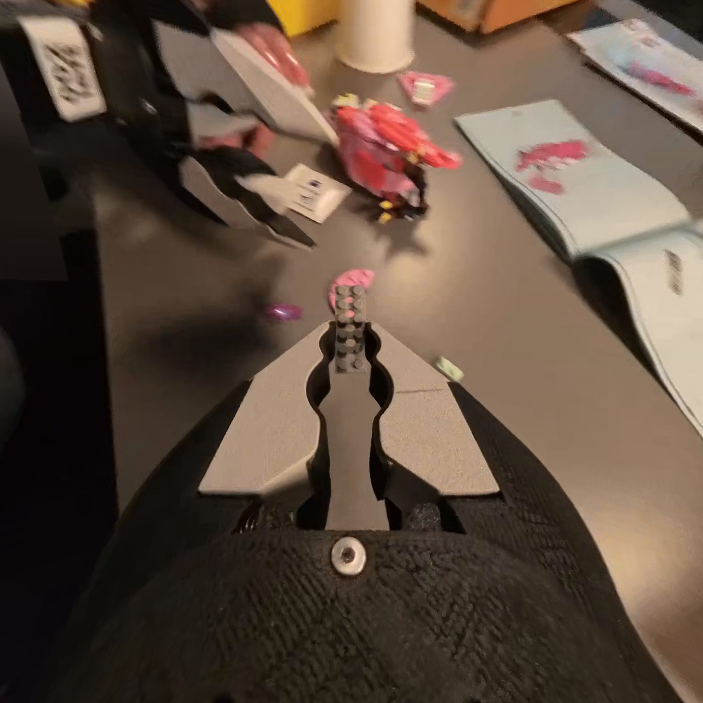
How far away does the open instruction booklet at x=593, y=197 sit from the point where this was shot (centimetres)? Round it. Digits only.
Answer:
26
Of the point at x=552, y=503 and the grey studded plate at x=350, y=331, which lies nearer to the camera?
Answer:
point at x=552, y=503
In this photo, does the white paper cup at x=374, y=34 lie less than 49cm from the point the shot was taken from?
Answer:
yep
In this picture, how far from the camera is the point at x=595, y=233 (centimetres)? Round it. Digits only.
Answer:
24
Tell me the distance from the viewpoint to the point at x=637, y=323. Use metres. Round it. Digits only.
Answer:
0.20
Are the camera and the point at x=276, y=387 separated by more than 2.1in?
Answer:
yep
